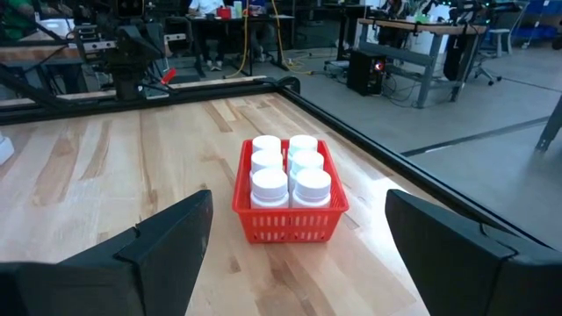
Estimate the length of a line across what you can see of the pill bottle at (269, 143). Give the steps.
Actual size ~ 3.4 cm
Edge pixels: (252, 143), (280, 143)
Size in pixels = 280 - 252 = 28 px
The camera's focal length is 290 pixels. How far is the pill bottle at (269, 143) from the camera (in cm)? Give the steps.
Depth = focal length * actual size / size in pixels = 290 * 3.4 / 28 = 35.2 cm
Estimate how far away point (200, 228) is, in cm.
9.2
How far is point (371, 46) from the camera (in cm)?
357.1
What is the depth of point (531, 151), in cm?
233.4
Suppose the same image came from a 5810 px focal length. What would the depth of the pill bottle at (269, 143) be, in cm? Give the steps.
Depth = focal length * actual size / size in pixels = 5810 * 3.4 / 28 = 705.5 cm
